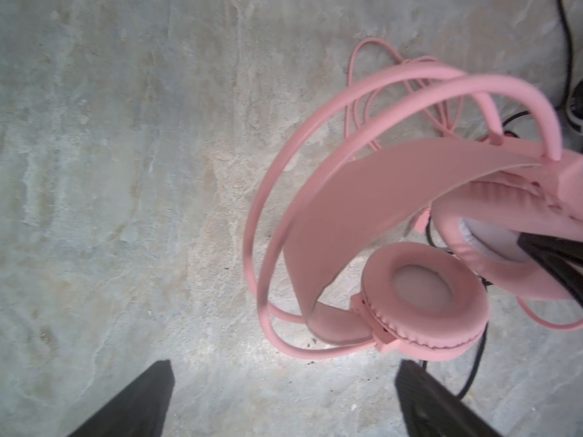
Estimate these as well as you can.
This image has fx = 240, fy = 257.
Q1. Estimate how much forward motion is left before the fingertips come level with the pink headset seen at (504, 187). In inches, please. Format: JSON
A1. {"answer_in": 3}

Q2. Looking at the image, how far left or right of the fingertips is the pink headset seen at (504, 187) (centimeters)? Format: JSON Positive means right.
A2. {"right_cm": 12}

